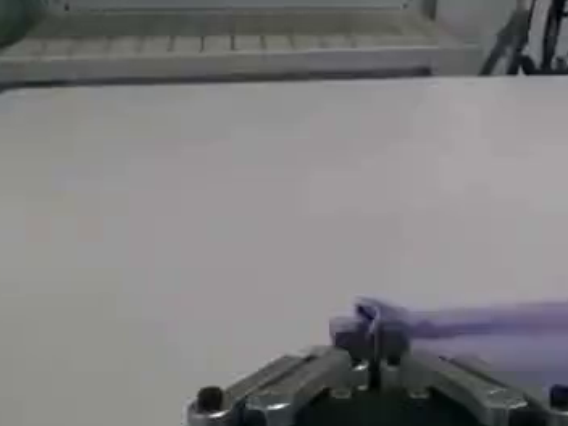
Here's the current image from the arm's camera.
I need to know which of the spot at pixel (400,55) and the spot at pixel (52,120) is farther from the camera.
The spot at pixel (400,55) is deeper.
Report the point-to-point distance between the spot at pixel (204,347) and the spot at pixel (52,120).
14 in
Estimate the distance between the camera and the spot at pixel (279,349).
Somewhere near 11 in.
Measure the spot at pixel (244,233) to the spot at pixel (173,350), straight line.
It comes to 4 in.
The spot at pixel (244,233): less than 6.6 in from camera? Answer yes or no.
No.
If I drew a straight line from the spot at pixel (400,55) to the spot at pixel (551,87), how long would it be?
They're about 17 in apart.
